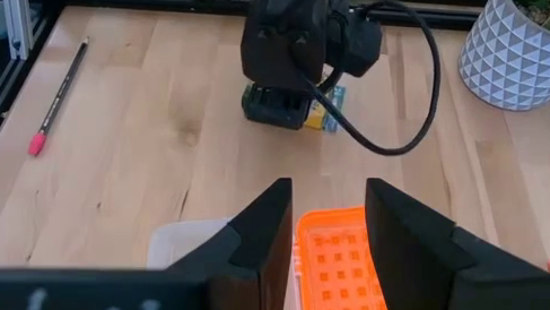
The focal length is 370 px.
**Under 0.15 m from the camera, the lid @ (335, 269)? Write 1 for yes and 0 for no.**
0

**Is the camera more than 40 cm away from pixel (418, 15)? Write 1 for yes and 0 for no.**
1

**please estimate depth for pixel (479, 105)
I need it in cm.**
about 45 cm

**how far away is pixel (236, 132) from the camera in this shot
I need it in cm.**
about 43 cm

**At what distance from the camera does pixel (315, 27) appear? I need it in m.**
about 0.23 m

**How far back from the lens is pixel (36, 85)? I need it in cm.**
about 47 cm

